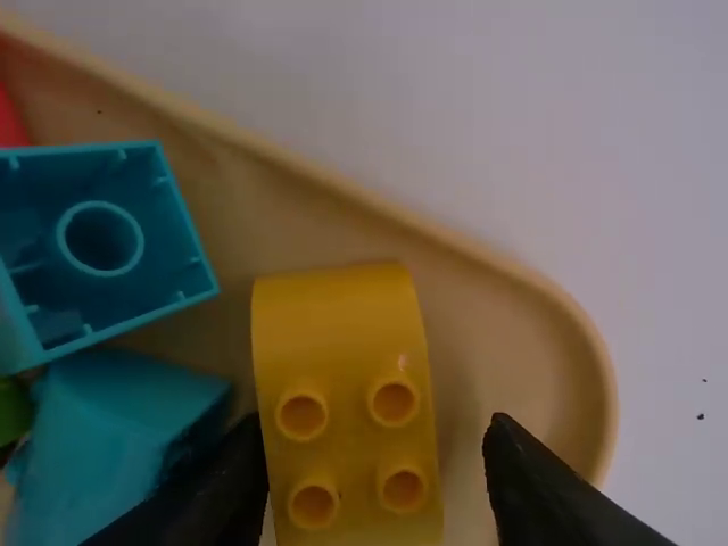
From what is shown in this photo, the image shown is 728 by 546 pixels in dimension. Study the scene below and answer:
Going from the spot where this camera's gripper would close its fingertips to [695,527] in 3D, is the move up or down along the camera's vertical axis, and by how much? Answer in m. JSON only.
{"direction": "down", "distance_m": 0.030}

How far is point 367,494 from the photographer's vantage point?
0.078 m

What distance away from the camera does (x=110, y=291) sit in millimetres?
81

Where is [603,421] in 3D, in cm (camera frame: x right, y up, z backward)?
(5.2, -3.3, -10.0)

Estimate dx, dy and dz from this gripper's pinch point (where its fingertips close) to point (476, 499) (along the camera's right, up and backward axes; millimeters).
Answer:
(23, -17, -8)

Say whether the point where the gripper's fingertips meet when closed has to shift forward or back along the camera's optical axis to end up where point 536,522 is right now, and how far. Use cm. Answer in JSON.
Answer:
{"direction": "back", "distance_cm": 2.6}

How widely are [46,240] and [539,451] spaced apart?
0.091 m

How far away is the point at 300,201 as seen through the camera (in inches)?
3.77

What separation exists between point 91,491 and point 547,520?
0.073m

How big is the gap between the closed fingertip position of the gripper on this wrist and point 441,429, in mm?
17

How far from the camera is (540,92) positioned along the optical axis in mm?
104

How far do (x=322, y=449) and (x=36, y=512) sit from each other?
0.049 metres

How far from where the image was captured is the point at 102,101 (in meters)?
0.091

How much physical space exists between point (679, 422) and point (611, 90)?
0.279ft

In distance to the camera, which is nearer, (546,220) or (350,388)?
(350,388)

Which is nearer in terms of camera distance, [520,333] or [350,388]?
[350,388]

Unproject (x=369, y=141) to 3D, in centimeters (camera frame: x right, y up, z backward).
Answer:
(-0.1, 3.1, -10.1)

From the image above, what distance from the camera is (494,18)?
102 mm

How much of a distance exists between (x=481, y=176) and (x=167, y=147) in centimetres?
6.9

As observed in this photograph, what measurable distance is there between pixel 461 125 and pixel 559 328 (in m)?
0.052

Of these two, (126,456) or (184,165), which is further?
(184,165)

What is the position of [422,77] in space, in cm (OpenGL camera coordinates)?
(1.1, 4.6, -10.1)

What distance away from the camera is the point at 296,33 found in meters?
0.098

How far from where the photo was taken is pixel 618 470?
112 mm

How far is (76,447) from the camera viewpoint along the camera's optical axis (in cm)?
7.3
